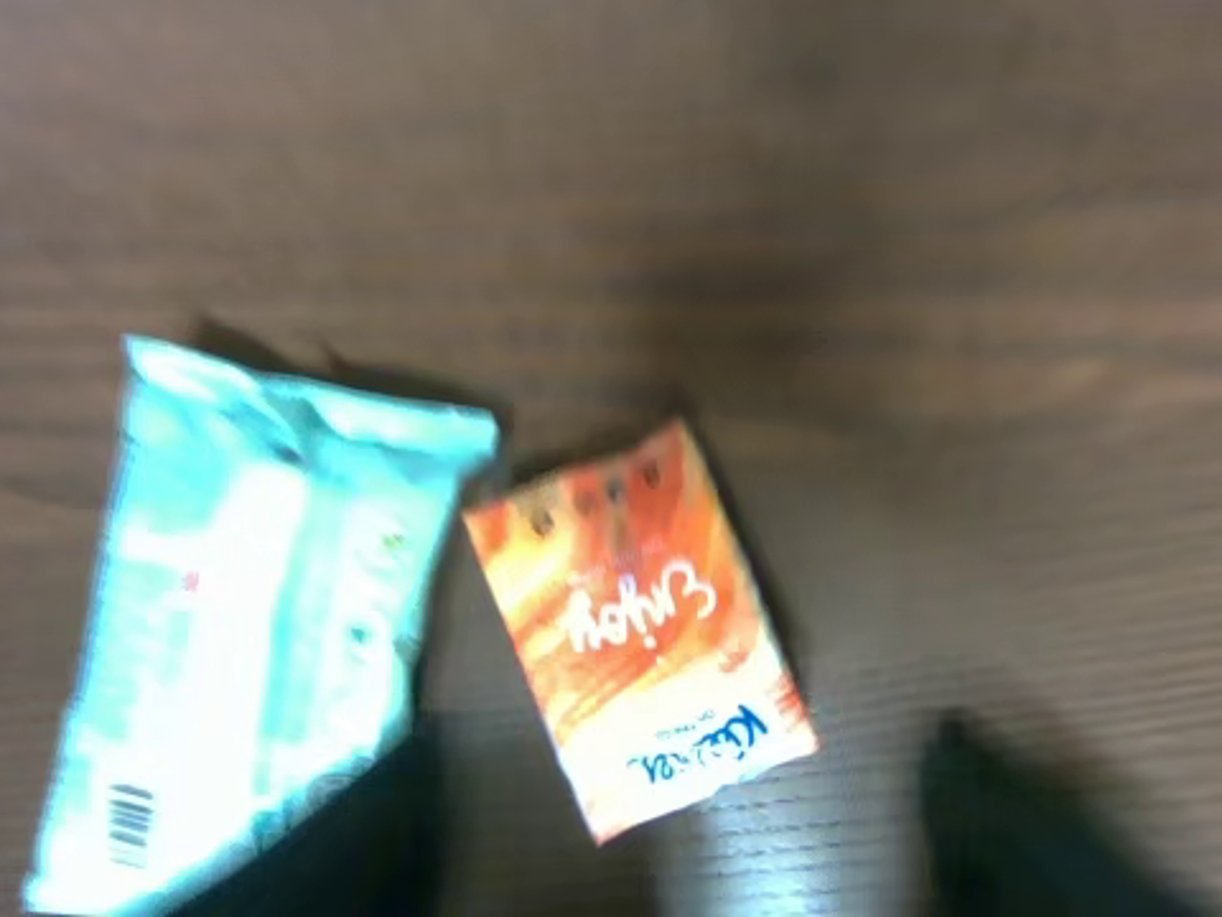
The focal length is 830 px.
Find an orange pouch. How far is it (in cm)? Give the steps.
Position in the image: (617, 571)
Edge pixels: (570, 466), (709, 794)
Apparent size = √((709 − 570)² + (794 − 466)²) = 356 px
Actual size ≈ 7.3 cm
Distance = focal length × actual size ÷ apparent size = 830 × 7.3 ÷ 356 = 17.0 cm
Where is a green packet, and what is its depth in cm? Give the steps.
Position in the image: (288, 475)
Edge pixels: (90, 624), (407, 684)
Apparent size = √((407 − 90)² + (684 − 624)²) = 323 px
Actual size ≈ 7.2 cm
Distance = focal length × actual size ÷ apparent size = 830 × 7.2 ÷ 323 = 18.5 cm
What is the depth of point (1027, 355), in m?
0.201
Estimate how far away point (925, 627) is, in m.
0.196
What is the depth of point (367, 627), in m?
0.181
